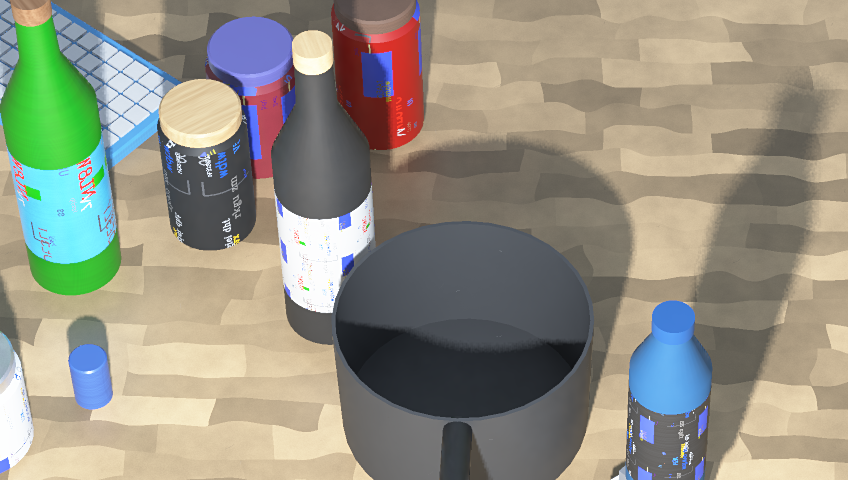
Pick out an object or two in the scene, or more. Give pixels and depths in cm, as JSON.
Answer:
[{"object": "cylinder", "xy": [90, 376], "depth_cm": 231.4}]

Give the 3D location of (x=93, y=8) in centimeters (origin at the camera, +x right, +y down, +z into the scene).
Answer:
(-29.7, -20.8, 265.5)

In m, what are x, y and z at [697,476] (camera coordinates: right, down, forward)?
(0.200, 0.173, 2.162)

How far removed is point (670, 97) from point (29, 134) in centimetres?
58.7

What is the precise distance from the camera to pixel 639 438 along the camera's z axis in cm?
212.8

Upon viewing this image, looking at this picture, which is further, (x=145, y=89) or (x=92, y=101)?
(x=145, y=89)

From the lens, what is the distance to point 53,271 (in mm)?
2408

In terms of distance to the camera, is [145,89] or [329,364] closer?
[329,364]

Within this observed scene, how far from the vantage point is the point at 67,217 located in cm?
235.7

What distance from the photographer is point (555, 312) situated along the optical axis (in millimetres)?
2337

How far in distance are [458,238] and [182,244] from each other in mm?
266

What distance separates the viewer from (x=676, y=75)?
8.457 feet

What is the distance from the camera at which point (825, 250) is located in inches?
95.94

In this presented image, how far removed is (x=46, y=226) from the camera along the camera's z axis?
2.366 m

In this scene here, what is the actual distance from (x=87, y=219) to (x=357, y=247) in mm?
226

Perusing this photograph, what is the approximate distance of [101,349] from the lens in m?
2.326

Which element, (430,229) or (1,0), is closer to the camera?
(430,229)

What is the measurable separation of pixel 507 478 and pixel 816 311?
0.319 metres
